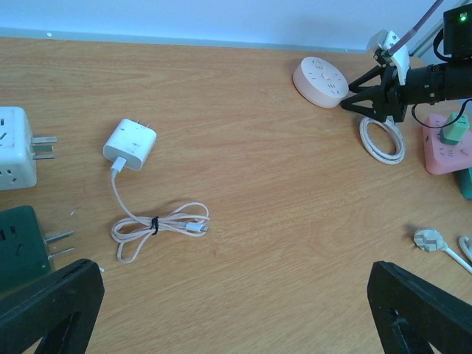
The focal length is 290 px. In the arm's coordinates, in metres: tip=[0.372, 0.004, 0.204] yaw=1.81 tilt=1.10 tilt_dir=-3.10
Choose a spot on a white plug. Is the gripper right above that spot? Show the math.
White plug: at (18, 147)
Where the gripper would land: (155, 334)
Gap right in the image ≈ -0.137 m
Gap up in the image ≈ 0.120 m
Image right, in the arm's axes = (cos(yaw), sin(yaw)) = (cos(1.81), sin(1.81)) = (-0.237, 0.972)
Image up, in the arm's axes = (-sin(yaw), cos(yaw)) = (-0.972, -0.237)
Move = gap right × image right + gap up × image up = -0.137 × (-0.237, 0.972) + 0.120 × (-0.972, -0.237) = (-0.084, -0.162) m
Goal = tip + move = (0.372, 0.004) + (-0.084, -0.162) = (0.288, -0.158) m
Length of the move = √((-0.084)² + (-0.162)²) = 0.182 m
Lined up (within 0.02 m)? 0.182 ≥ 0.02, so no
